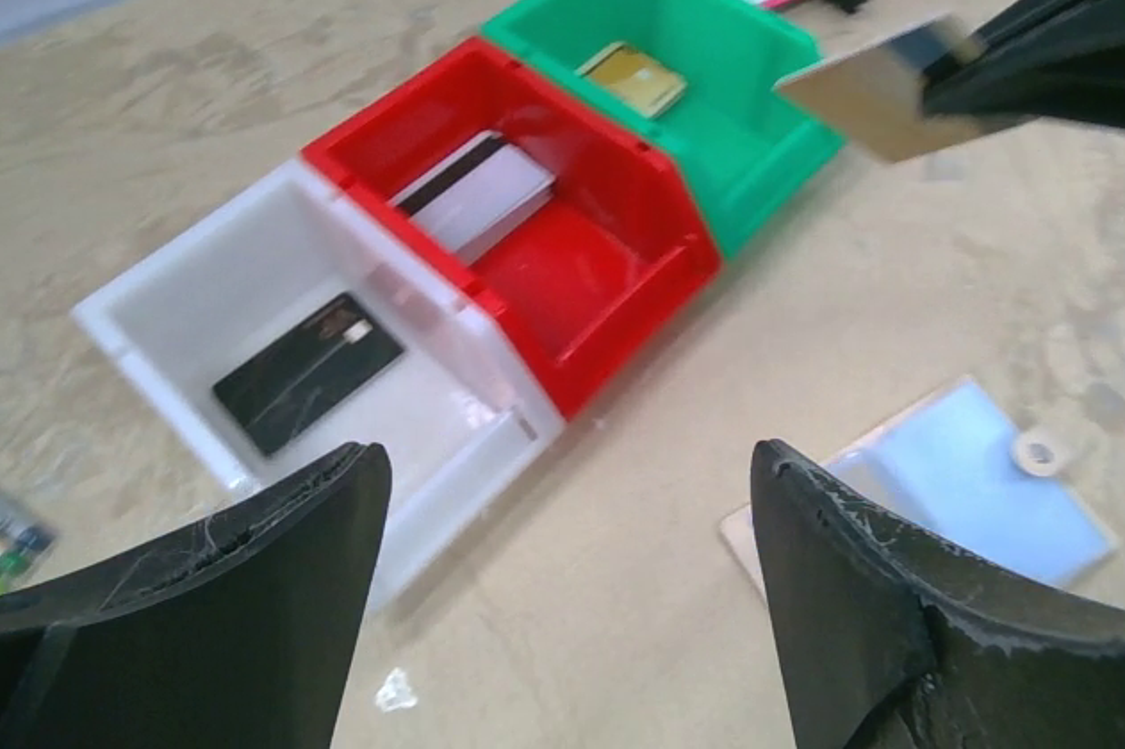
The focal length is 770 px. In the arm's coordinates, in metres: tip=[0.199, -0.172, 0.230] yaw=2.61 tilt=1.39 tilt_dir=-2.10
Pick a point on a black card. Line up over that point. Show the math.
Black card: pixel (309, 370)
Going straight down, the gripper lands at: (588, 651)
Offset right in the image ≈ -0.146 m
Offset up in the image ≈ 0.134 m
Image right, in the arm's axes = (cos(yaw), sin(yaw)) = (cos(2.61), sin(2.61)) = (-0.862, 0.507)
Image up, in the arm's axes = (-sin(yaw), cos(yaw)) = (-0.507, -0.862)
Move = offset right × image right + offset up × image up = -0.146 × (-0.862, 0.507) + 0.134 × (-0.507, -0.862) = (0.058, -0.190) m
Goal = tip + move = (0.199, -0.172) + (0.058, -0.190) = (0.257, -0.362) m
Length of the move = √(0.058² + (-0.190)²) = 0.199 m
Lined up to begin with (within 0.02 m)? 0.199 ≥ 0.02, so no
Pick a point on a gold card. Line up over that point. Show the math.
Gold card: pixel (624, 70)
Going straight down, the gripper lands at: (588, 651)
Offset right in the image ≈ 0.020 m
Offset up in the image ≈ 0.343 m
Image right, in the arm's axes = (cos(yaw), sin(yaw)) = (cos(2.61), sin(2.61)) = (-0.862, 0.507)
Image up, in the arm's axes = (-sin(yaw), cos(yaw)) = (-0.507, -0.862)
Move = offset right × image right + offset up × image up = 0.020 × (-0.862, 0.507) + 0.343 × (-0.507, -0.862) = (-0.191, -0.286) m
Goal = tip + move = (0.199, -0.172) + (-0.191, -0.286) = (0.008, -0.458) m
Length of the move = √((-0.191)² + (-0.286)²) = 0.344 m
Lined up to begin with (within 0.02 m)? 0.344 ≥ 0.02, so no
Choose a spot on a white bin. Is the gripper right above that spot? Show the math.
White bin: pixel (287, 248)
Going straight down, the gripper lands at: (588, 651)
Offset right in the image ≈ -0.153 m
Offset up in the image ≈ 0.181 m
Image right, in the arm's axes = (cos(yaw), sin(yaw)) = (cos(2.61), sin(2.61)) = (-0.862, 0.507)
Image up, in the arm's axes = (-sin(yaw), cos(yaw)) = (-0.507, -0.862)
Move = offset right × image right + offset up × image up = -0.153 × (-0.862, 0.507) + 0.181 × (-0.507, -0.862) = (0.040, -0.234) m
Goal = tip + move = (0.199, -0.172) + (0.040, -0.234) = (0.239, -0.406) m
Length of the move = √(0.040² + (-0.234)²) = 0.237 m
Lined up (within 0.02 m)? 0.237 ≥ 0.02, so no
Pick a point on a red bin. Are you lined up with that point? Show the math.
Red bin: pixel (608, 259)
Going straight down, the gripper lands at: (588, 651)
Offset right in the image ≈ 0.009 m
Offset up in the image ≈ 0.205 m
Image right, in the arm's axes = (cos(yaw), sin(yaw)) = (cos(2.61), sin(2.61)) = (-0.862, 0.507)
Image up, in the arm's axes = (-sin(yaw), cos(yaw)) = (-0.507, -0.862)
Move = offset right × image right + offset up × image up = 0.009 × (-0.862, 0.507) + 0.205 × (-0.507, -0.862) = (-0.112, -0.172) m
Goal = tip + move = (0.199, -0.172) + (-0.112, -0.172) = (0.087, -0.344) m
Length of the move = √((-0.112)² + (-0.172)²) = 0.205 m
Lined up (within 0.02 m)? 0.205 ≥ 0.02, so no
